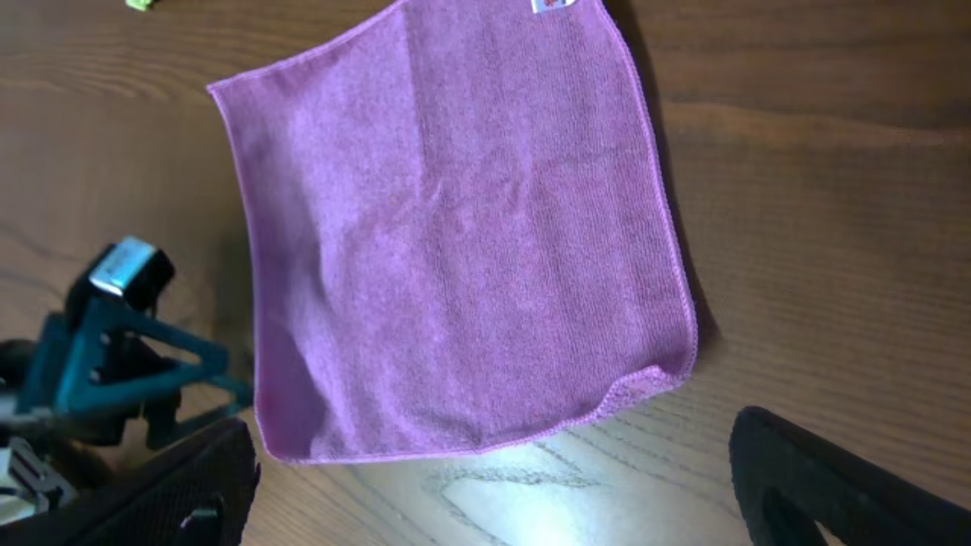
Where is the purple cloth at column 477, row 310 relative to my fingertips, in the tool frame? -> Left by 0.4cm / down by 7.4cm / forward by 19.0cm
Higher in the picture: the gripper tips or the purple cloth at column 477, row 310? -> The purple cloth at column 477, row 310
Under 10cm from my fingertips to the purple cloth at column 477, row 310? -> No
